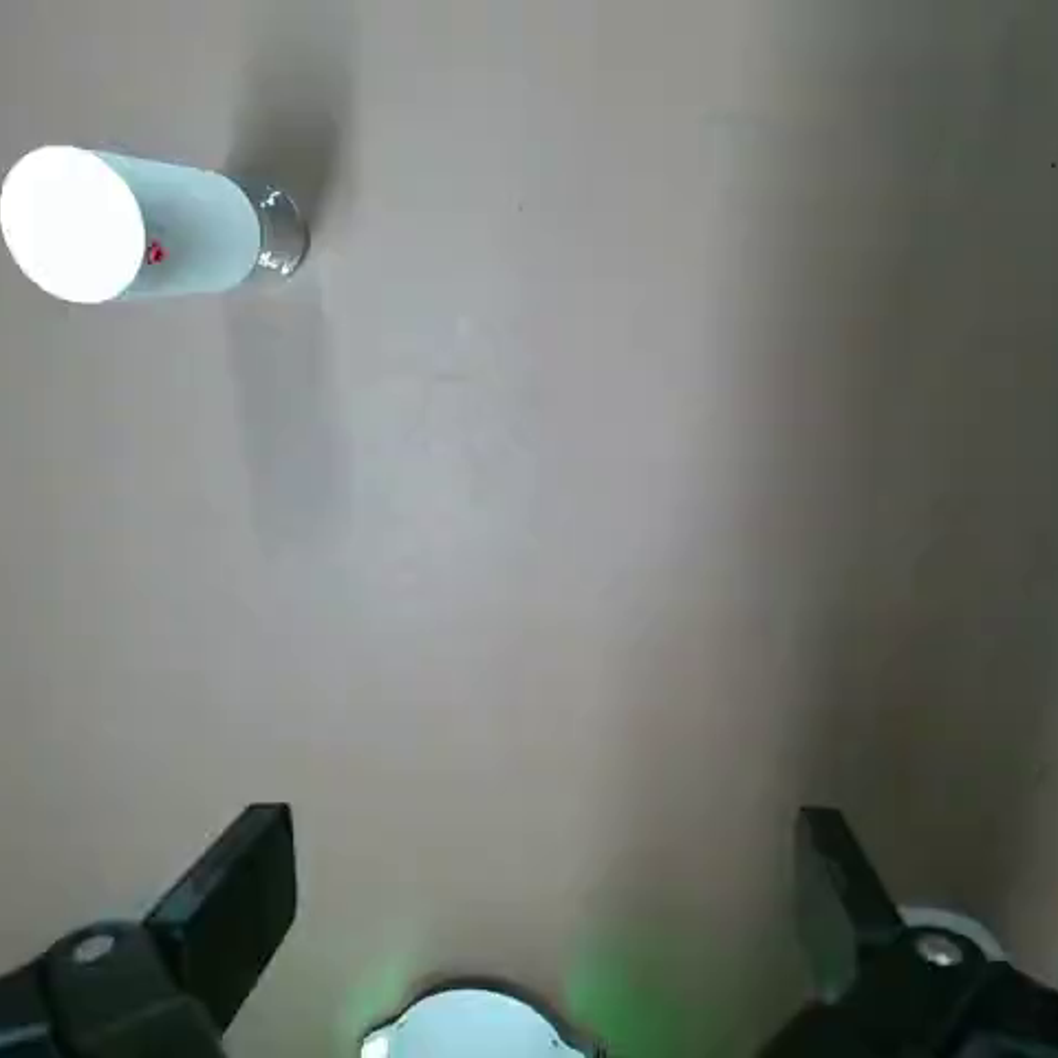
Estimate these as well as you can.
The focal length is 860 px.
To fit around the oil pot located at (x=135, y=221), the fingers should spread 2 in.
The distance from the camera to the oil pot located at (x=135, y=221) is 13 in.
